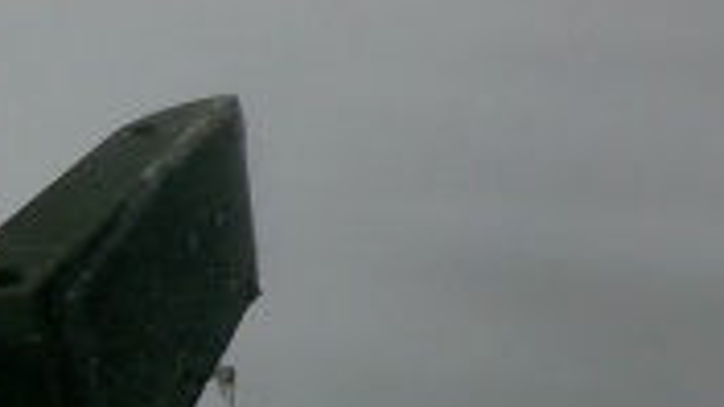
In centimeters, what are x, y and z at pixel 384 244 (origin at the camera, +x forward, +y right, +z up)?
(13.5, 0.4, -0.6)

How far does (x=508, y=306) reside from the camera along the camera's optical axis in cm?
12.3

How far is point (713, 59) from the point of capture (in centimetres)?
12.5

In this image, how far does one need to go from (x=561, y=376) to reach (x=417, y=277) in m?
0.026

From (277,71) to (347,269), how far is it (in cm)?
4.1

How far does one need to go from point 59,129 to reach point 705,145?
112 mm

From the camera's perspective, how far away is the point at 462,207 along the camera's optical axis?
13.2cm

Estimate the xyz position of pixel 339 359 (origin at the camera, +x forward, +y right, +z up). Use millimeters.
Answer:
(130, -2, -21)

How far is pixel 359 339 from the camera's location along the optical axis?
0.130 m

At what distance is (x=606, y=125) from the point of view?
0.420ft

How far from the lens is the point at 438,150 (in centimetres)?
13.8

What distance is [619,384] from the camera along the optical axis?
0.113m

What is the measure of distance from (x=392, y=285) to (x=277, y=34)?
5.4 cm

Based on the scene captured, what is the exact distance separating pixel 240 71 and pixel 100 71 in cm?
2.9

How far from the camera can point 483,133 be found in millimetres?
136

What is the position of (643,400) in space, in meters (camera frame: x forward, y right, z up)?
(0.111, 0.035, -0.025)

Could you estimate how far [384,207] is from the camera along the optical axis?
13.7cm
